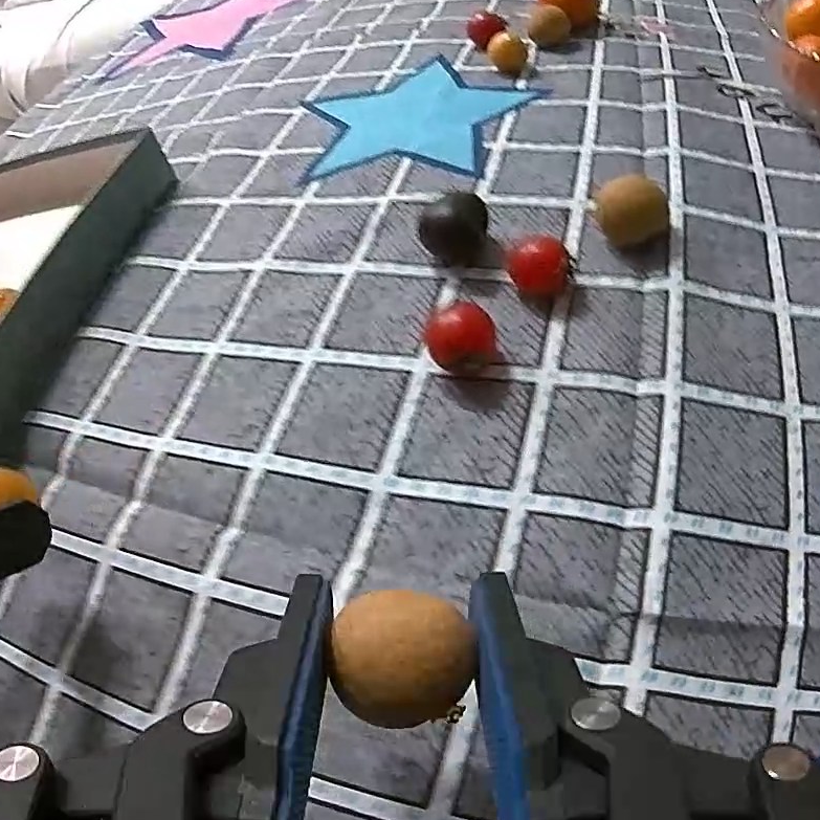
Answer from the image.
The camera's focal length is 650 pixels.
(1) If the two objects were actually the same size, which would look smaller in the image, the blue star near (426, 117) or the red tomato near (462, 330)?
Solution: the blue star
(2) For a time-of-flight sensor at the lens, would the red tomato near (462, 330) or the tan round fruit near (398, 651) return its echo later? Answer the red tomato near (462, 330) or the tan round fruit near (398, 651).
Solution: the red tomato
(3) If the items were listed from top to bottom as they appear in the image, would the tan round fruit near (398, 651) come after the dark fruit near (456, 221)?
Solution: yes
